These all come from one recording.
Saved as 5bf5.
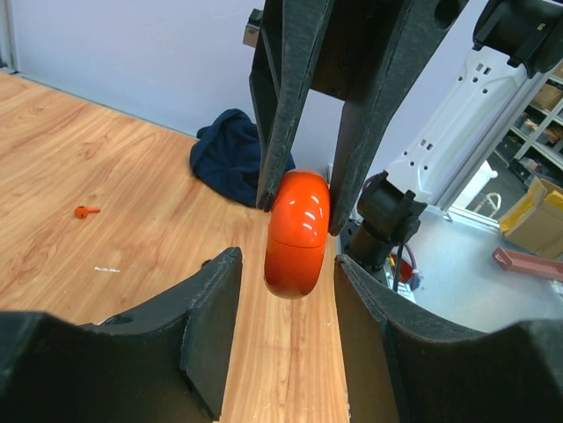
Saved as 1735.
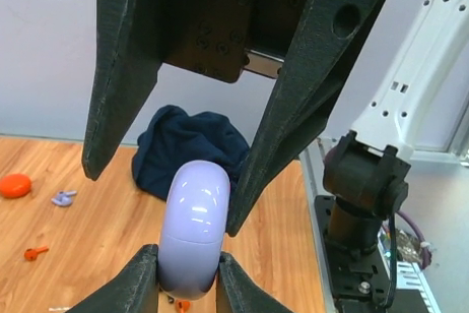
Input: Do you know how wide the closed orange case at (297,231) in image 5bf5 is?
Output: 0.019 m
